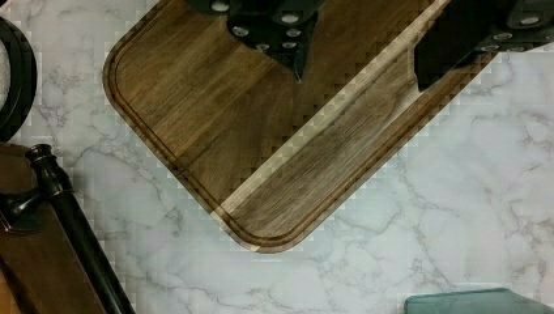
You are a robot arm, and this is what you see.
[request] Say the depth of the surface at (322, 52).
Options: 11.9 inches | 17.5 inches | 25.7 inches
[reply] 17.5 inches
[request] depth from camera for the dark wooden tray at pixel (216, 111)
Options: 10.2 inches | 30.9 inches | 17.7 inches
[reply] 17.7 inches
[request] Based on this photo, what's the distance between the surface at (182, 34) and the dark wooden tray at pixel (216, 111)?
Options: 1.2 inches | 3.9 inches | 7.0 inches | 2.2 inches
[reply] 3.9 inches
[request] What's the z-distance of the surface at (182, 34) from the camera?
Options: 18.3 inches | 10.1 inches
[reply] 18.3 inches
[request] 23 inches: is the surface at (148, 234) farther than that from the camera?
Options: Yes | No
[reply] No
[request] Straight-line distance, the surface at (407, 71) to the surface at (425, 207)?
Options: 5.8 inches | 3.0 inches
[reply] 5.8 inches
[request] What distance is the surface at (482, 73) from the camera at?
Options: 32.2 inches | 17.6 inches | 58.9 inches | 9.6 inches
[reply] 17.6 inches
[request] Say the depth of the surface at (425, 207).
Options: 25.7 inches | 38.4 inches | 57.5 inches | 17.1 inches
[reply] 17.1 inches
